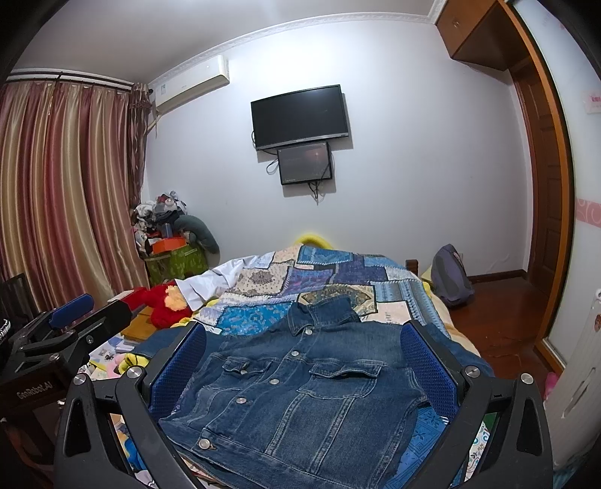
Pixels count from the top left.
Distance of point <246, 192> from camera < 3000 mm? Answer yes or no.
yes
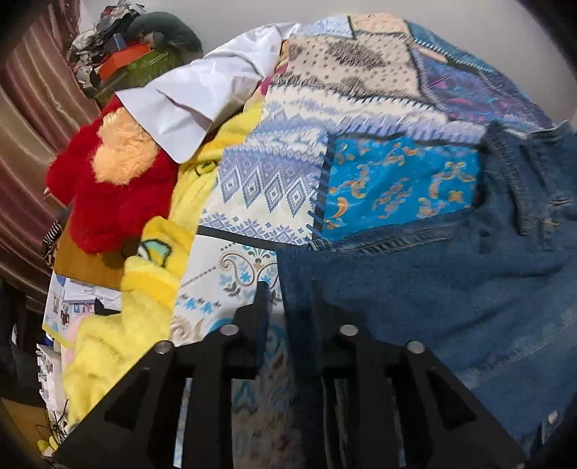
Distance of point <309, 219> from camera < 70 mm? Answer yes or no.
no
